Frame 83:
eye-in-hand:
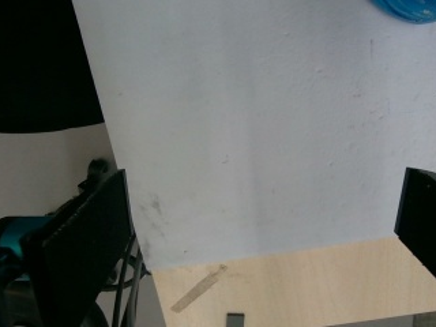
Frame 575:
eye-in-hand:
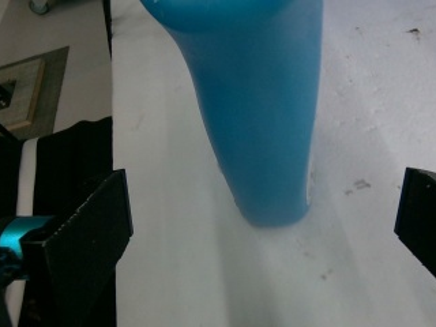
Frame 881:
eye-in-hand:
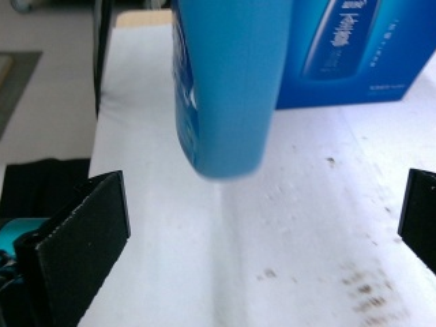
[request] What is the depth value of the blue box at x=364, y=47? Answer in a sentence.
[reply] The range from the camera to the blue box at x=364, y=47 is 0.303 metres.
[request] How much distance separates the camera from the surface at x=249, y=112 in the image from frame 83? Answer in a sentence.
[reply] The distance between the camera and the surface at x=249, y=112 in the image from frame 83 comes out to 0.261 metres.
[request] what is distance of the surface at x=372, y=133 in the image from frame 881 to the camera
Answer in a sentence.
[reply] The surface at x=372, y=133 in the image from frame 881 sits 0.346 metres from the camera.
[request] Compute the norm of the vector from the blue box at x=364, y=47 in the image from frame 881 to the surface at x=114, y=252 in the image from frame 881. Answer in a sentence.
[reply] The 3D distance between the blue box at x=364, y=47 in the image from frame 881 and the surface at x=114, y=252 in the image from frame 881 comes to 0.319 metres.
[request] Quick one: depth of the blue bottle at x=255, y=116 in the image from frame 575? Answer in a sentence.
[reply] The range from the camera to the blue bottle at x=255, y=116 in the image from frame 575 is 0.101 metres.
